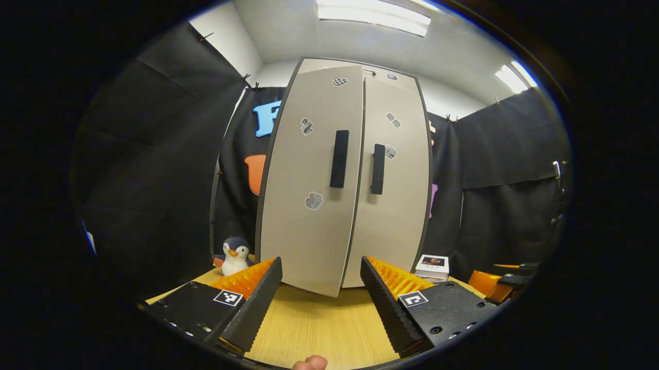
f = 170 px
**Question:** Compare the penguin plushie seen at 235,255 with the shoe cabinet seen at 344,174: which one is closer to the camera?
**Answer:** The shoe cabinet

**Question:** Distance of pixel 313,133 from camera < 20 centimeters?
**Answer:** No

**Question:** I need to know if pixel 414,203 is closer than 30 centimeters to the camera.
**Answer:** No

**Question:** How far off is pixel 287,232 from whoever took this picture?
**Answer:** Approximately 39.0 centimeters

**Question:** Compute the depth difference, pixel 430,143 minus pixel 374,185.
**Answer:** Approximately 8.9 centimeters

**Question:** the depth at pixel 316,300?
**Answer:** Approximately 49.5 centimeters

**Question:** Say how far the penguin plushie seen at 235,255 is from the shoe cabinet seen at 344,174.
**Answer:** Approximately 50.3 centimeters

